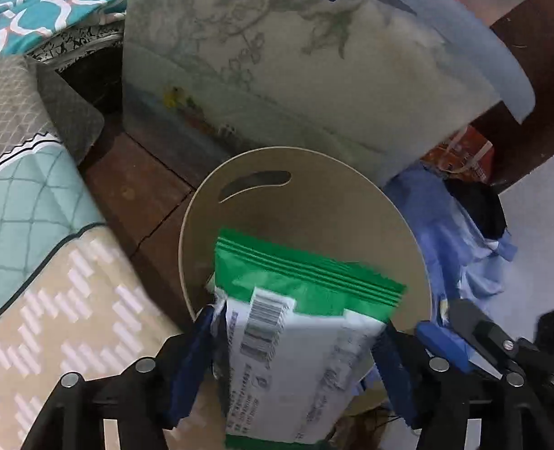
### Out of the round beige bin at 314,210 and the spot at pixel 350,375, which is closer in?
The spot at pixel 350,375 is closer to the camera.

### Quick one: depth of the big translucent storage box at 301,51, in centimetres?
About 19.5 centimetres from the camera.

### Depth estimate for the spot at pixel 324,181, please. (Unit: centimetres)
Estimated at 26.1 centimetres.

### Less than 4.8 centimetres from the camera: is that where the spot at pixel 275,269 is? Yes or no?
no

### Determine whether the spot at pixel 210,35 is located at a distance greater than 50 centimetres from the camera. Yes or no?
no

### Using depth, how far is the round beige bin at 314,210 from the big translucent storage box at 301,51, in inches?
They're about 6.1 inches apart.

